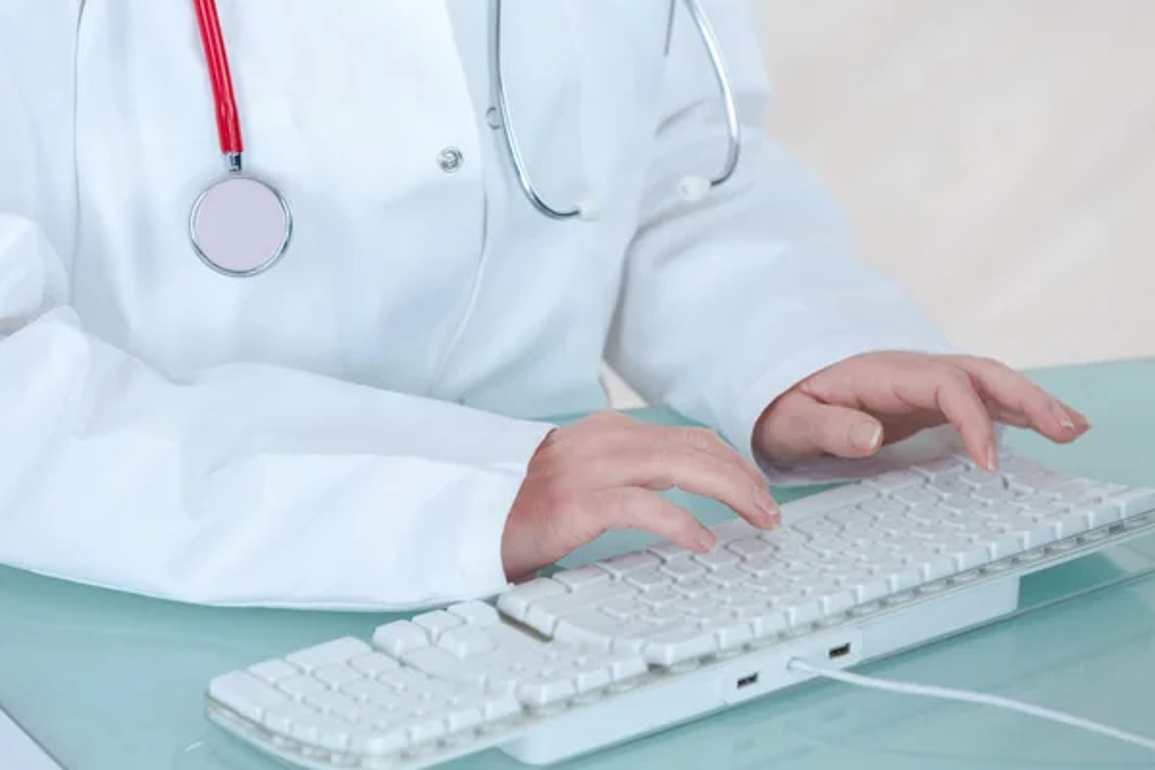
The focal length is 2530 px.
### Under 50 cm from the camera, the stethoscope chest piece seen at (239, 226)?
no

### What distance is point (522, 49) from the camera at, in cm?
Approximately 120.6 cm.

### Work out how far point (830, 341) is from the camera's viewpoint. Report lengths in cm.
Estimated at 116.7 cm.

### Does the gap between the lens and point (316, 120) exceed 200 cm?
no

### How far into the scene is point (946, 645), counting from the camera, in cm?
About 94.6 cm.

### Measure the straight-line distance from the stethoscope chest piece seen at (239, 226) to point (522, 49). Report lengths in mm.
It comes to 178 mm.

